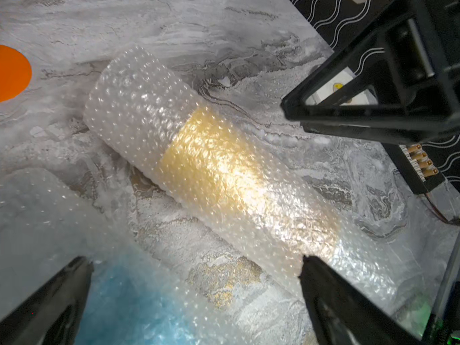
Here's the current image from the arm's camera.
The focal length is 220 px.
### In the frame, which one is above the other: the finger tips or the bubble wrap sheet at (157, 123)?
the bubble wrap sheet at (157, 123)

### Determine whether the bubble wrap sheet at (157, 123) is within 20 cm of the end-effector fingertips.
yes

